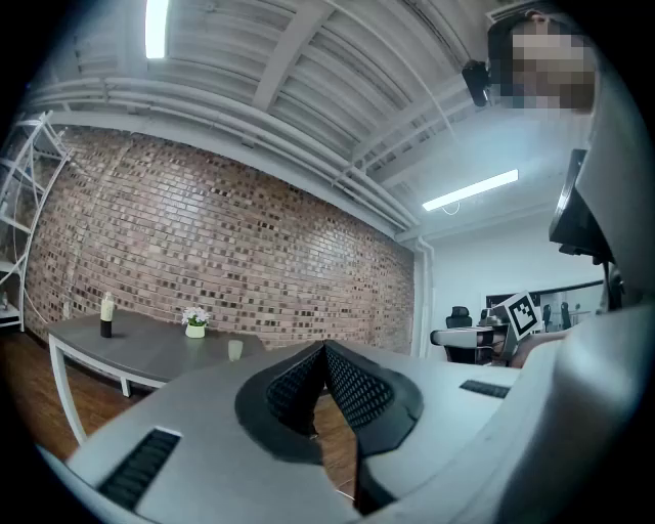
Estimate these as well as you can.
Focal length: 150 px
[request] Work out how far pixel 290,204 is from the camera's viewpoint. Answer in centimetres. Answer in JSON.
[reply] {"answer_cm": 165}
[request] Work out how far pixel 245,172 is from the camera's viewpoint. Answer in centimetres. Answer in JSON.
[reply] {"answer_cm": 139}
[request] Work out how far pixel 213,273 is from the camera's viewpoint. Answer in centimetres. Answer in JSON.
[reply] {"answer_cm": 112}
